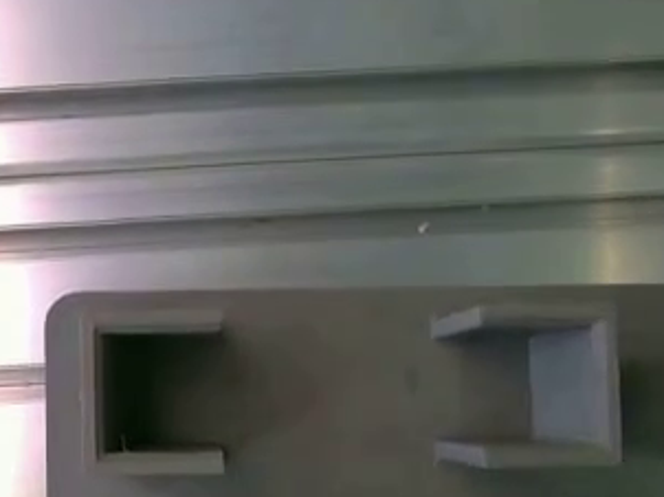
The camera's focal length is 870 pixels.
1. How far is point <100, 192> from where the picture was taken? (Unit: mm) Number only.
247
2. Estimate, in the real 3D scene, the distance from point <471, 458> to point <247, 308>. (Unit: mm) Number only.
72
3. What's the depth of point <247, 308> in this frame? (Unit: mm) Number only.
243
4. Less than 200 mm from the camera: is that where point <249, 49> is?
No
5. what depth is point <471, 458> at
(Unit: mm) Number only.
215
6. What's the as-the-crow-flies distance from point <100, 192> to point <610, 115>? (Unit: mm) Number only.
150
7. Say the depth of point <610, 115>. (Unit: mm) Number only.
276
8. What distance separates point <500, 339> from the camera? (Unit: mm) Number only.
251
